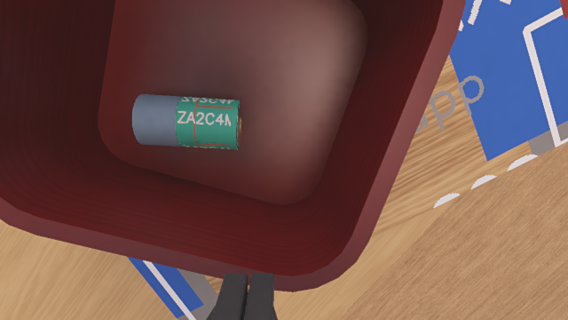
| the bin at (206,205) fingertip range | 0.06 m |
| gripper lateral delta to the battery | left: 0.03 m |
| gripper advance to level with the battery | 0.05 m |
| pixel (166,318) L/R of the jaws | left |
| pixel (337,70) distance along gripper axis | 0.08 m |
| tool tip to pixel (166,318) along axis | 0.08 m |
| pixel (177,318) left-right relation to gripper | left |
